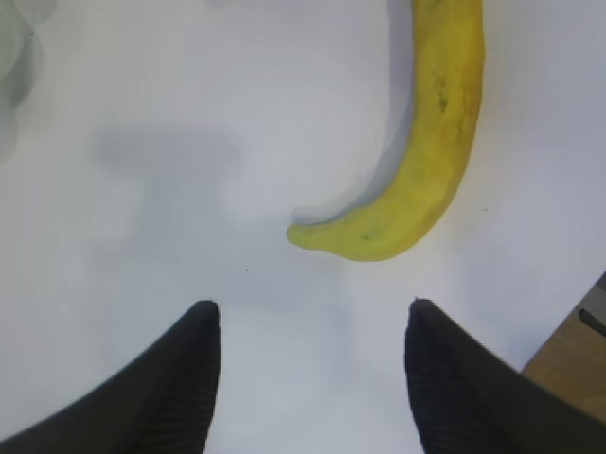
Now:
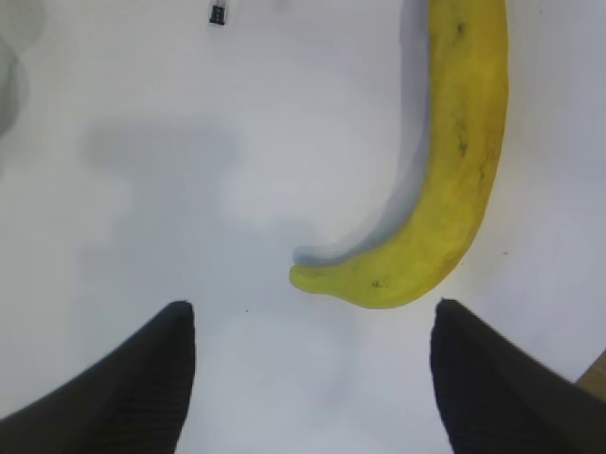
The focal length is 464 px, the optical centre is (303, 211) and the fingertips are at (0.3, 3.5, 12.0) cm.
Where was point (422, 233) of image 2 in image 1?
[407, 186]
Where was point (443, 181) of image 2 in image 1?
[425, 136]
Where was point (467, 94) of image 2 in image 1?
[446, 52]
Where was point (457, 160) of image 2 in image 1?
[438, 116]
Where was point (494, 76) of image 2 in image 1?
[471, 34]
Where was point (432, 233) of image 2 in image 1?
[416, 186]
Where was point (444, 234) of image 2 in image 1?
[427, 187]
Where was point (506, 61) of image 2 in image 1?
[481, 21]
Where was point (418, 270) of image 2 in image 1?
[404, 222]
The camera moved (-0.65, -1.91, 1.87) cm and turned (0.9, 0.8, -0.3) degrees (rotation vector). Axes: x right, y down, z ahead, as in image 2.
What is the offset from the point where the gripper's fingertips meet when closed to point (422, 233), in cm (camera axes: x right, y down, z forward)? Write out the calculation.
In image 1: (407, 186)
Lens distortion: small
Without the rotation = (407, 186) rotated by (-0.9, -0.8, 0.3) degrees = (400, 194)
Shift in y = 194 - 233 = -39 px
Pixels from centre = 194 - 211 = -17 px
Depth = (focal length * move down - pixels from centre * move ahead) / shift = (464 * (-1.91) - (-17) * 1.87) / (-39) = (-886.24 - (-31.79)) / (-39) = -854.45 / (-39) = 21.9 cm
Right of the camera = (x - centre x) * depth / focal length = (422 - 303) * 21.9 / 464 = 5.6 cm
Down from the camera = (y - centre y) * depth / focal length = (233 - 211) * 21.9 / 464 = 1.0 cm
From the fingertips = (right, down, depth) - fingertips = (5.6, 1.0, 21.9) - (0.3, 3.5, 12.0) = (5.3, -2.5, 9.9) cm
Between the fingers? no
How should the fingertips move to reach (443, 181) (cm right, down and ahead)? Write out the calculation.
In image 1: (425, 136)
Lens distortion: small
Without the rotation = (425, 136) rotated by (-0.9, -0.8, 0.3) degrees = (418, 144)
Shift in y = 144 - 181 = -37 px
Pixels from centre = 144 - 211 = -67 px
Depth = (focal length * move down - pixels from centre * move ahead) / shift = (464 * (-1.91) - (-67) * 1.87) / (-37) = (-886.24 - (-125.29)) / (-37) = -760.95 / (-37) = 20.6 cm
Right of the camera = (x - centre x) * depth / focal length = (443 - 303) * 20.6 / 464 = 6.2 cm
Down from the camera = (y - centre y) * depth / focal length = (181 - 211) * 20.6 / 464 = -1.3 cm
From the fingertips = (right, down, depth) - fingertips = (6.2, -1.3, 20.6) - (0.3, 3.5, 12.0) = (5.9, -4.8, 8.6) cm
Between the fingers? no
